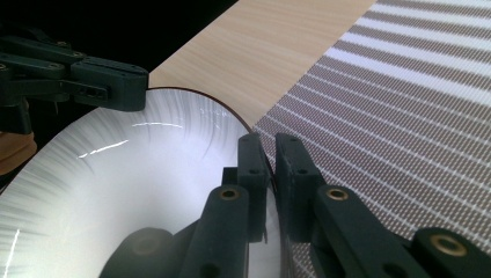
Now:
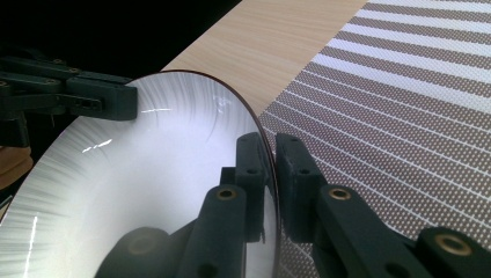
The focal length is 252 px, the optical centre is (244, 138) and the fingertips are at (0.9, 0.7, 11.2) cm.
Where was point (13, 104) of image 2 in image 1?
[13, 89]
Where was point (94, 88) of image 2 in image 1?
[100, 75]
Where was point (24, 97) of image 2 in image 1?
[25, 82]
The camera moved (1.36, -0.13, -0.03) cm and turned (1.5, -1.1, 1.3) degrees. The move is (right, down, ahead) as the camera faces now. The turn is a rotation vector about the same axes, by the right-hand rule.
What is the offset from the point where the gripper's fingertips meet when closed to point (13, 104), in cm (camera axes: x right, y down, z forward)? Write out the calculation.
Same point in image 1: (13, 89)
Lens distortion: small
Corrected for the turn = (13, 89) rotated by (-1.5, 1.1, -1.3) degrees = (22, 102)
Parallax in x = 22 − 13 = 9 px, too small to triangulate
Depth by eye ≈ 13.8 cm
Right of the camera ≈ -12.8 cm
Down from the camera ≈ -1.8 cm
From the fingertips = (right, down, depth) − fingertips = (-12.8, -1.8, 13.8) − (0.9, 0.7, 11.2) = (-13.7, -2.5, 2.6) cm
Between the fingers? no
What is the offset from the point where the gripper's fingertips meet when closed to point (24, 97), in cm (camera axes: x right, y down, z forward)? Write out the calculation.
Same point in image 1: (25, 82)
Lens distortion: small
Corrected for the turn = (25, 82) rotated by (-1.5, 1.1, -1.3) degrees = (33, 95)
Parallax in x = 33 − 24 = 9 px, too small to triangulate
Depth by eye ≈ 14.1 cm
Right of the camera = (x − centre x) × depth ÷ focal length = (24 − 244) × 14.1 ÷ 252 = -12.3 cm
Down from the camera = (y − centre y) × depth ÷ focal length = (97 − 138) × 14.1 ÷ 252 = -2.3 cm
From the fingertips = (right, down, depth) − fingertips = (-12.3, -2.3, 14.1) − (0.9, 0.7, 11.2) = (-13.2, -3.0, 2.9) cm
Between the fingers? no
